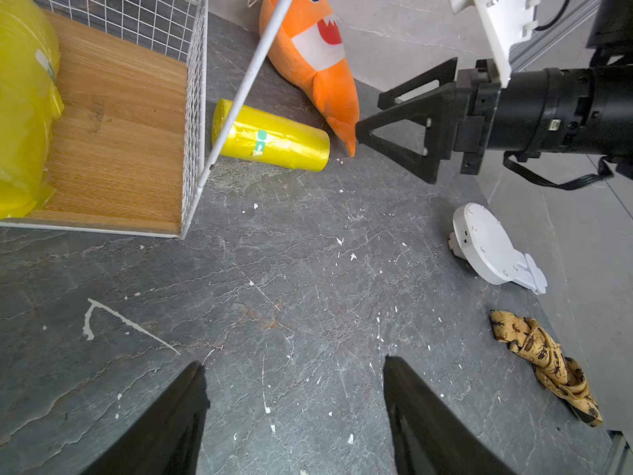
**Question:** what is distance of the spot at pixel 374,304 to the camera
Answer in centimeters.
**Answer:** 31.9 cm

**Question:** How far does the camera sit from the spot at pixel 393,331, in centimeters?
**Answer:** 32.0 cm

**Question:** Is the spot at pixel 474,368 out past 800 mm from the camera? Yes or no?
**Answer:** No

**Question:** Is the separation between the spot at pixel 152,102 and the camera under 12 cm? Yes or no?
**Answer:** No

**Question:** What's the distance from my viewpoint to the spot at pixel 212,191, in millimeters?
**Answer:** 251 mm

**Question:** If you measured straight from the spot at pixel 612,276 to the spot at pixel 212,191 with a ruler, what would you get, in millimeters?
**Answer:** 762 mm

